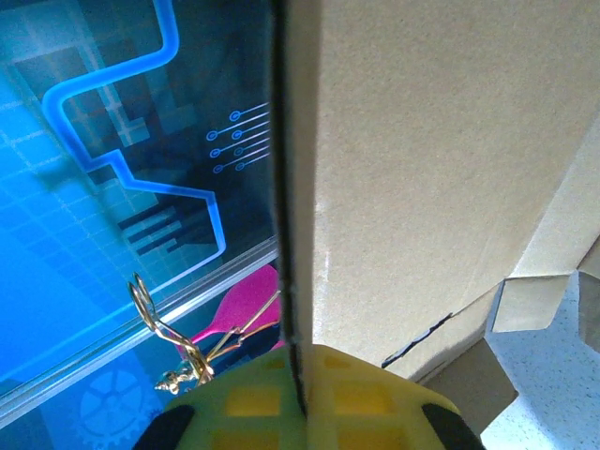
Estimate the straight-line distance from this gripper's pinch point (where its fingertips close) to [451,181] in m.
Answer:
0.083

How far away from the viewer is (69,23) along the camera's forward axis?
31.8cm

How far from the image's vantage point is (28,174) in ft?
1.309

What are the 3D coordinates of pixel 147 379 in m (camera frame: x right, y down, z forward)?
(-0.316, 0.310, 0.749)

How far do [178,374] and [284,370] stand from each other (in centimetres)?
35.6

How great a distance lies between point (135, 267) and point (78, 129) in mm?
312

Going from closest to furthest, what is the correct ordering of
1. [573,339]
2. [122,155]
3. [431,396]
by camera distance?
1. [431,396]
2. [573,339]
3. [122,155]

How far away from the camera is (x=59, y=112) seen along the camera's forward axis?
0.370m

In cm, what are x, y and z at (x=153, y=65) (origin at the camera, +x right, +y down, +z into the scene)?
(-15.9, -17.6, 39.1)

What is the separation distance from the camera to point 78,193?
1.504 ft

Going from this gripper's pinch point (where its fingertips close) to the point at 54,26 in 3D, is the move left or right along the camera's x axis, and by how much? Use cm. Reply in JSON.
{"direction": "left", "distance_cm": 21.4}

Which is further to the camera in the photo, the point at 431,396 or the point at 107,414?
the point at 107,414

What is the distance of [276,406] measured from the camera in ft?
0.225

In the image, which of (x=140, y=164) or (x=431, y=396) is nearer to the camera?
(x=431, y=396)

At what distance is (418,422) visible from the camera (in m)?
0.057

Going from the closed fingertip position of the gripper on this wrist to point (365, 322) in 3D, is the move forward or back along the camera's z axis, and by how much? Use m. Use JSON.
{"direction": "forward", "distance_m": 0.063}

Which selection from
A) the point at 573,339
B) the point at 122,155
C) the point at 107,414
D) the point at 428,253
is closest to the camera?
the point at 428,253

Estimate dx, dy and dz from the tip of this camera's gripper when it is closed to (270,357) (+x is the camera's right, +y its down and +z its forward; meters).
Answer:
(-0.008, -0.006, -0.012)

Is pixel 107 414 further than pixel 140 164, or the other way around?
pixel 107 414

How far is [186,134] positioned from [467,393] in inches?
17.11

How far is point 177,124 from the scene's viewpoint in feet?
1.543

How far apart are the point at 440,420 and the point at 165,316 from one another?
2.632ft

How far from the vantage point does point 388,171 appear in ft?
0.352

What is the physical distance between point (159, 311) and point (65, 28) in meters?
0.591

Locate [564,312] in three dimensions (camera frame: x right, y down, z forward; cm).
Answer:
(23.8, 7.6, 32.8)

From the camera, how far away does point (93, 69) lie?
0.358 m

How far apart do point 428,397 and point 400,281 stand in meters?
0.091
